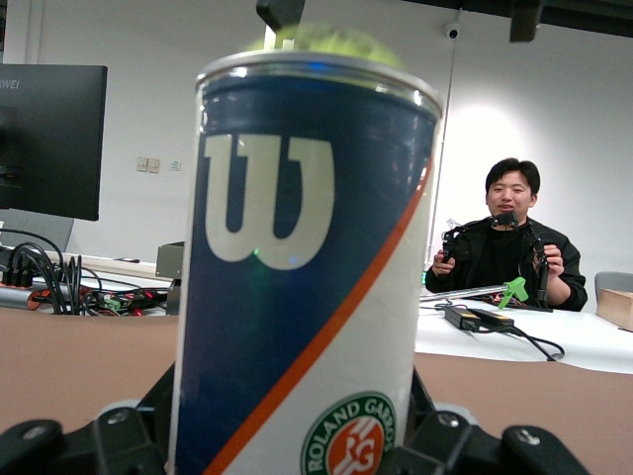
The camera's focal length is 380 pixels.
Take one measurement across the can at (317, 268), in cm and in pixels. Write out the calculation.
Real size ≈ 6.3 cm
Edge pixels: (184, 258), (418, 276)
Size in the image = √((418 - 184)² + (276 - 258)²) = 235 px
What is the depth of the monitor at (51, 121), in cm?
78.0
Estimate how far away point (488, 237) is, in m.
1.45
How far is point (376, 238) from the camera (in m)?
0.09
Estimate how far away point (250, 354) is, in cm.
8.9
